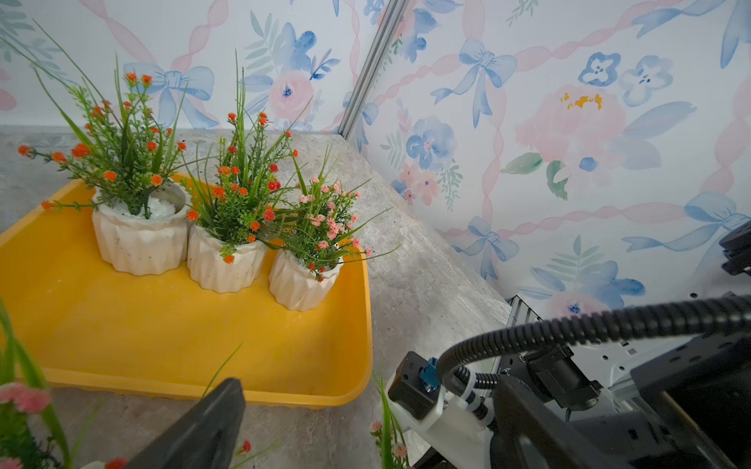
Would moving the gripper 300 millimetres in its pointing direction leave it still before the storage box @ (x=162, y=325)?
no
For alignment with the potted gypsophila @ (x=140, y=243), what lateral step should the arm take, in mm? A rough figure will do.
left by 245
Forward gap along the tool axis between gripper tips and the potted gypsophila @ (x=140, y=243), in mm? A rough figure will do. Just the number.
186
